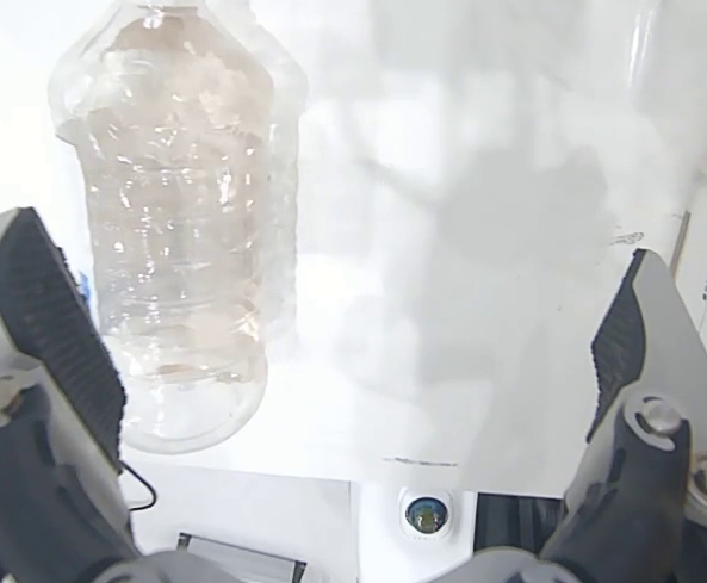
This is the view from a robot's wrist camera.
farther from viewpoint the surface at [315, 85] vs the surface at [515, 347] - the surface at [515, 347]
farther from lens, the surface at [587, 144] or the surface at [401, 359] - the surface at [401, 359]
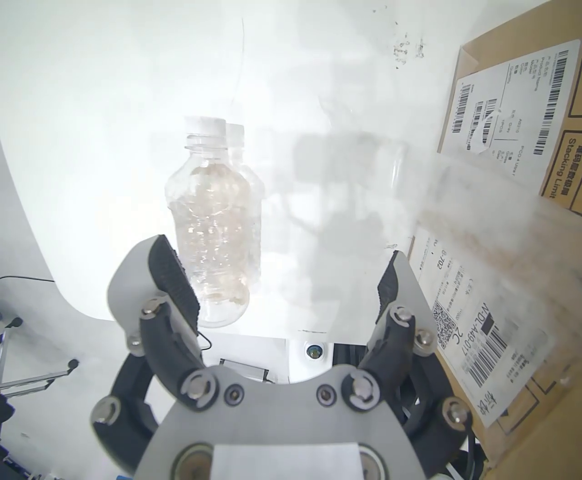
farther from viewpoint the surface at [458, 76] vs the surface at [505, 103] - the surface at [458, 76]
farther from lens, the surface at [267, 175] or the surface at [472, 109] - the surface at [267, 175]
